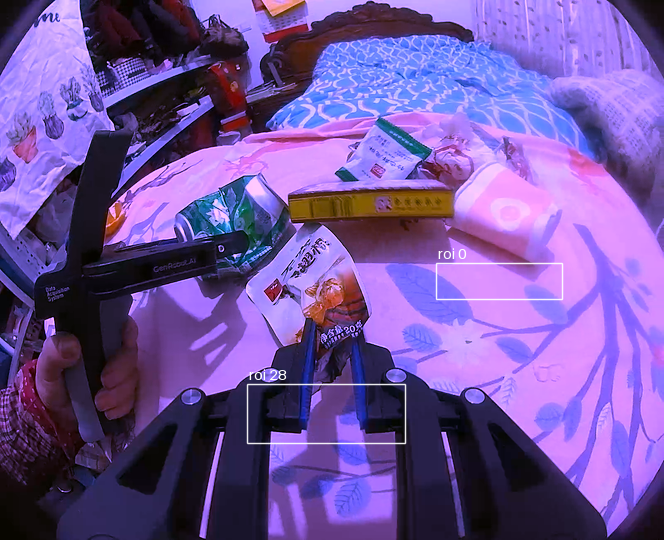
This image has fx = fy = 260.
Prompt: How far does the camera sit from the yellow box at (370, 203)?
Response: roughly 173 millimetres

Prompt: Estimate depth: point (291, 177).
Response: roughly 324 millimetres

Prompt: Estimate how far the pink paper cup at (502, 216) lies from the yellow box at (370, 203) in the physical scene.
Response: roughly 105 millimetres

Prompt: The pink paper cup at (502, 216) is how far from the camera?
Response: roughly 162 millimetres

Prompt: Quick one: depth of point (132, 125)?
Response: roughly 916 millimetres

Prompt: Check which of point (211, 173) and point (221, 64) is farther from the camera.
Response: point (221, 64)

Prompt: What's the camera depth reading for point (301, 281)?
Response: roughly 152 millimetres

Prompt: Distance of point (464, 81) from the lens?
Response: roughly 737 millimetres

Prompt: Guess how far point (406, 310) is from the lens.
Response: roughly 164 millimetres

